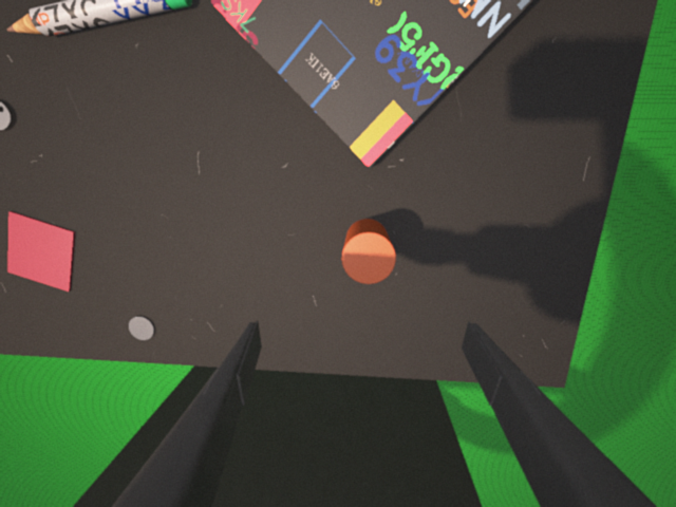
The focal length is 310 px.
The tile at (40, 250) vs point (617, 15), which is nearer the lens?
point (617, 15)
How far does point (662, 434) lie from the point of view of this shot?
1.032 metres
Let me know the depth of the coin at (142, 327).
0.245 metres
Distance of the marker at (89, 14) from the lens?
0.180 metres
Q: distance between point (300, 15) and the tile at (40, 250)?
0.252 metres
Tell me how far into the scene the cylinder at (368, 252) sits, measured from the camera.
0.166 metres
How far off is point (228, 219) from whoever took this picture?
0.219 metres
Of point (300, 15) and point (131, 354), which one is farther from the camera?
point (131, 354)
